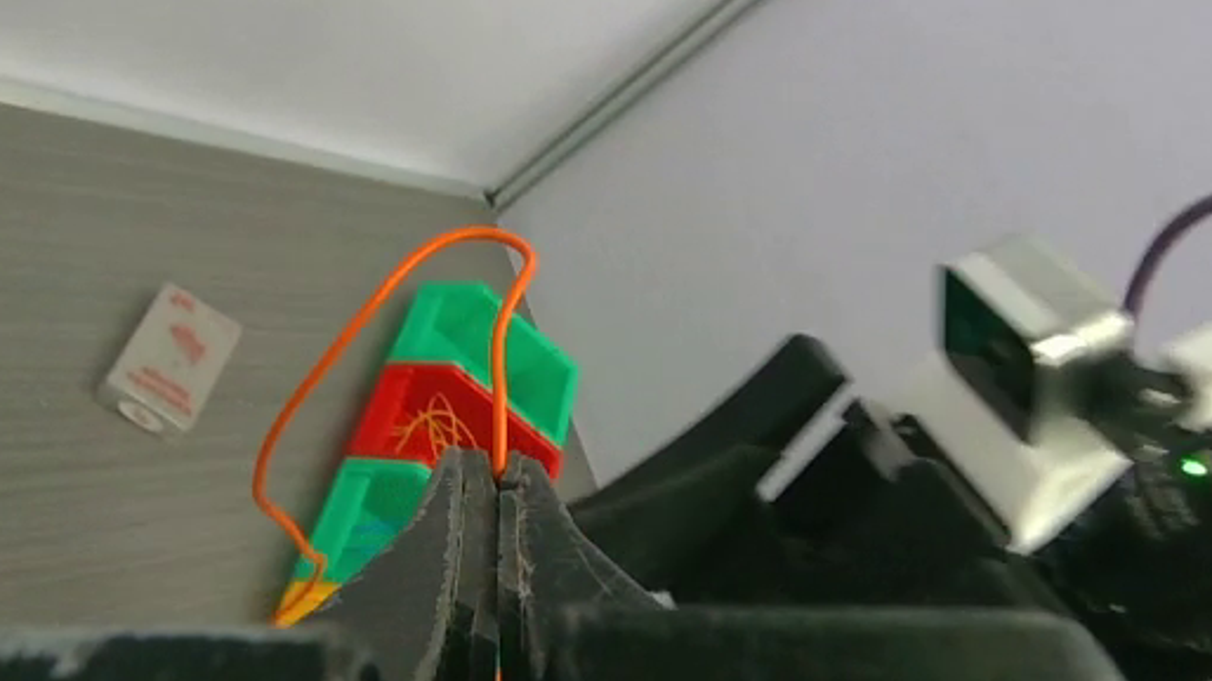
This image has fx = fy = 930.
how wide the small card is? 7.1 centimeters.
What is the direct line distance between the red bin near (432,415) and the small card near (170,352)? 24.7 centimeters.
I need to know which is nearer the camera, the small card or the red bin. The small card.
